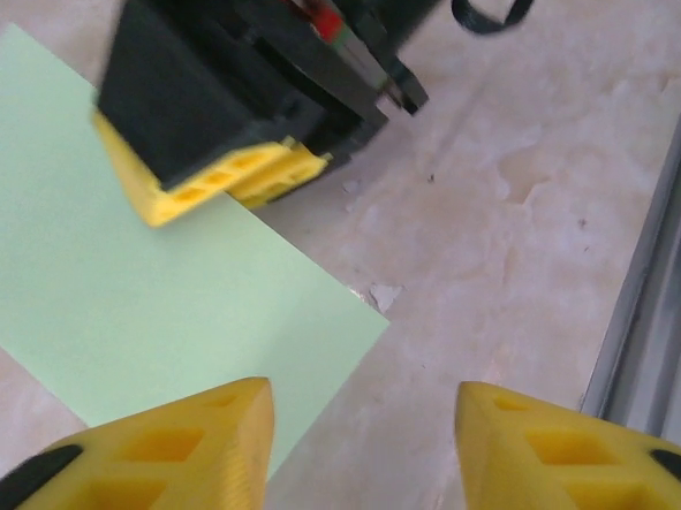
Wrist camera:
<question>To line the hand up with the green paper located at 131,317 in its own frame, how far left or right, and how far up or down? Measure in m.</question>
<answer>0.084 m left and 0.025 m down</answer>
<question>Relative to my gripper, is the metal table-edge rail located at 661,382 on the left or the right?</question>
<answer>right</answer>
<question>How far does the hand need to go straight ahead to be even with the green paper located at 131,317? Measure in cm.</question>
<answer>6.3 cm</answer>
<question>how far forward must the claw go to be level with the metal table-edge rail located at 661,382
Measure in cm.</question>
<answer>9.4 cm</answer>
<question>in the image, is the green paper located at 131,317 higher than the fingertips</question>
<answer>yes</answer>
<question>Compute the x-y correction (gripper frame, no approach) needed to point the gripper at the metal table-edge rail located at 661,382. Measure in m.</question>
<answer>0.142 m right and 0.084 m down</answer>
